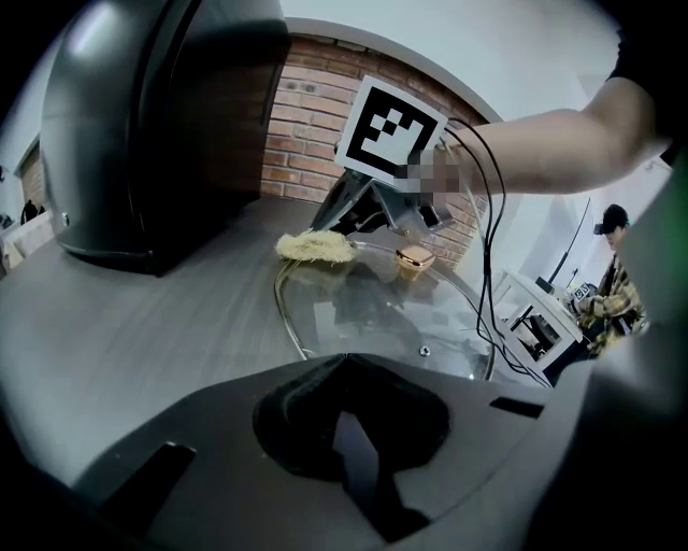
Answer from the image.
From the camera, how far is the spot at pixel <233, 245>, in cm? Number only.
23.1
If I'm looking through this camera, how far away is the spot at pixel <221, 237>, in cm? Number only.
24.3
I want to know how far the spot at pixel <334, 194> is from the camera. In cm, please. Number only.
20.0
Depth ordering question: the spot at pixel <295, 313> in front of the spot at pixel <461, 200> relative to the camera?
Yes
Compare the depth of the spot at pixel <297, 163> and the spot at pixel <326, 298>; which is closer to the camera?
spot at pixel <326, 298>
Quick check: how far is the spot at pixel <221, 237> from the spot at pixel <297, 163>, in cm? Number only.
48.0
